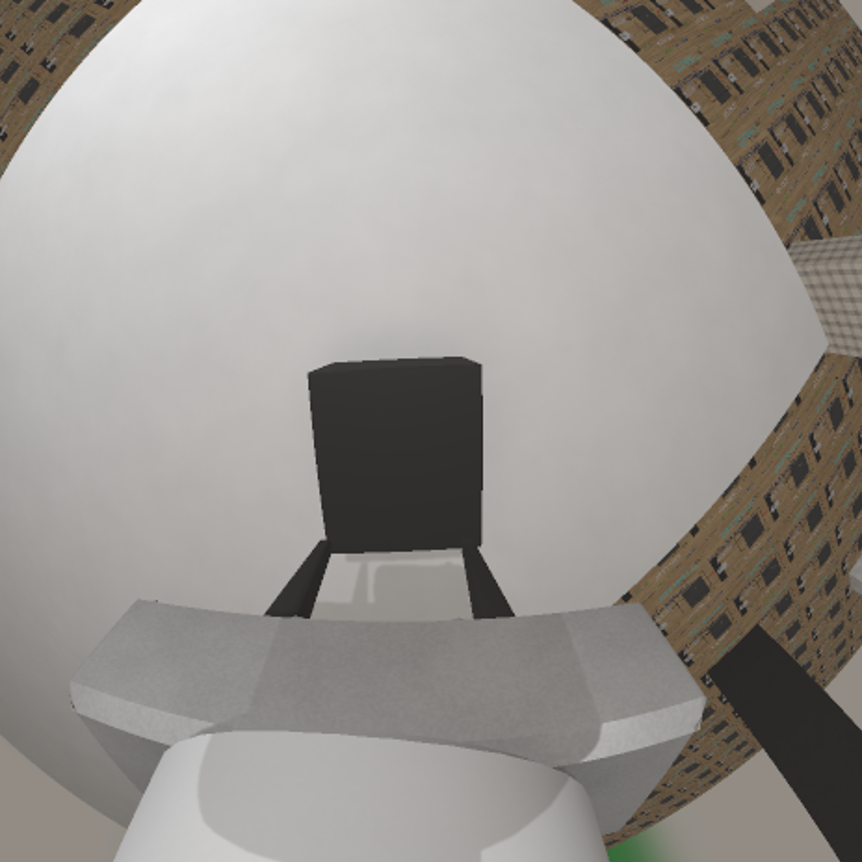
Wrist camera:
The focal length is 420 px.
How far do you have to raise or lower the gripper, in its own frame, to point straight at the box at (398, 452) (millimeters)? 17 up
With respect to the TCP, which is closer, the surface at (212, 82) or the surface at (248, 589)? surface at (248, 589)
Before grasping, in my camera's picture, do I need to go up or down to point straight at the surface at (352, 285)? up
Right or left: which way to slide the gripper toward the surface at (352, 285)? left
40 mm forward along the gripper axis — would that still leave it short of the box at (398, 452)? yes
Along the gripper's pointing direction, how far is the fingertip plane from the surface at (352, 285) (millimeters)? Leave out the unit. 142
